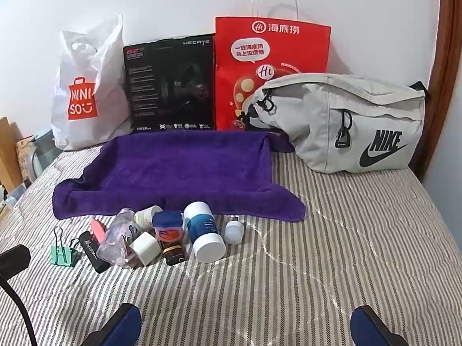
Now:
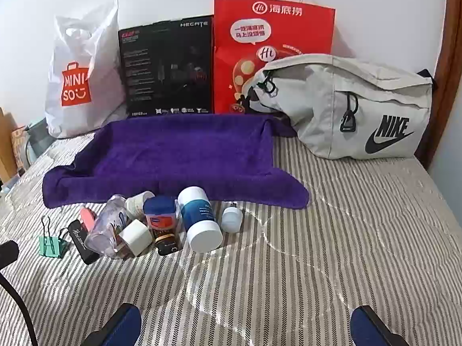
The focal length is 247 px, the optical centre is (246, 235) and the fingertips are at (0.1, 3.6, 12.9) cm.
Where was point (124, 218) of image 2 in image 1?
[134, 230]
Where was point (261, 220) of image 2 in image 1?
[261, 232]
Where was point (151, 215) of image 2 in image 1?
[160, 227]
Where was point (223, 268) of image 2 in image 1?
[226, 277]
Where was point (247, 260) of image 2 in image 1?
[249, 269]
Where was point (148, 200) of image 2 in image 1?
[156, 214]
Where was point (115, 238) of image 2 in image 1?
[125, 249]
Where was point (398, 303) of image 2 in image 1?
[389, 308]
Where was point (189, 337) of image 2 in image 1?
[195, 339]
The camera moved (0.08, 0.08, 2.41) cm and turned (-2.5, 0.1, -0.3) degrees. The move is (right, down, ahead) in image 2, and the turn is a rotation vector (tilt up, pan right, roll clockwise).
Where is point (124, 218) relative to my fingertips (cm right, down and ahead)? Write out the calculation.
Same point in image 1: (134, 230)
Lens distortion: too large to triangulate
Depth by eye ≈ 26.1 cm
Right of the camera ≈ -14.2 cm
Down from the camera ≈ -2.0 cm
From the fingertips = (right, down, depth) - fingertips = (-14.2, -2.0, 26.1) - (0.1, 3.6, 12.9) = (-14.3, -5.6, 13.2) cm
Between the fingers? no
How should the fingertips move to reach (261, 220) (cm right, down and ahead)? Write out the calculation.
Same point in image 1: (261, 232)
Lens distortion: small
Without the rotation = (261, 232) rotated by (2.5, -0.1, 0.3) degrees = (261, 221)
Parallax in y = 221 - 220 = 1 px, too small to triangulate
Depth by eye ≈ 29.8 cm
Right of the camera = (x - centre x) * depth / focal length = (261 - 246) * 29.8 / 247 = 1.8 cm
Down from the camera = (y - centre y) * depth / focal length = (220 - 235) * 29.8 / 247 = -1.8 cm
From the fingertips = (right, down, depth) - fingertips = (1.8, -1.8, 29.8) - (0.1, 3.6, 12.9) = (1.7, -5.4, 16.9) cm
Between the fingers? no
